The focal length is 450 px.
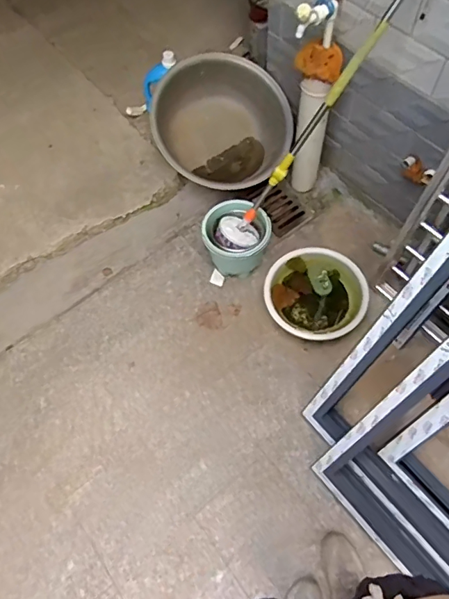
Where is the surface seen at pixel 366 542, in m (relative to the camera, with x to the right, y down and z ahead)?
(0.420, 0.718, 1.343)

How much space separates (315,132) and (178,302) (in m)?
0.839

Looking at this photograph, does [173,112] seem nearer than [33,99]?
Yes

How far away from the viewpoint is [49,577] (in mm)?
1339

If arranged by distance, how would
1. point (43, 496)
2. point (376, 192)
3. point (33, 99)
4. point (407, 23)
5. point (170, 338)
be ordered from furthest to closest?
point (33, 99), point (376, 192), point (170, 338), point (43, 496), point (407, 23)

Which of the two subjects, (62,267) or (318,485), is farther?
(62,267)

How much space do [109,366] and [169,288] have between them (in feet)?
1.215

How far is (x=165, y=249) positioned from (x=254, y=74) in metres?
0.831

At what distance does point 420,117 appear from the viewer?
144.8 cm

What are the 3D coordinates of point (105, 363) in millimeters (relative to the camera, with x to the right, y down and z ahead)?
(-430, 232, 1638)

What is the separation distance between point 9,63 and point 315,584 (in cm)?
265.2

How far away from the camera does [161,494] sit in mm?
1429

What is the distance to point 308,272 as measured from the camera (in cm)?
170.4

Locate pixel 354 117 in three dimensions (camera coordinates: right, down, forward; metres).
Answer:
(0.484, -0.679, 1.697)

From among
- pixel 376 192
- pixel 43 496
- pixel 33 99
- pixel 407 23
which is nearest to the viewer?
pixel 407 23

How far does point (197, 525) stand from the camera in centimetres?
138.5

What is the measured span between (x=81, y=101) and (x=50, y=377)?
136.8cm

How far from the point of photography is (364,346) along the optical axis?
3.948 feet

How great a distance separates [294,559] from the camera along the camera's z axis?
1.338 meters

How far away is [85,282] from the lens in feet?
5.842

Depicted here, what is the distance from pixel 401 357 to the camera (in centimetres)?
159.8

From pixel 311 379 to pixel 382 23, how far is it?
1107 millimetres
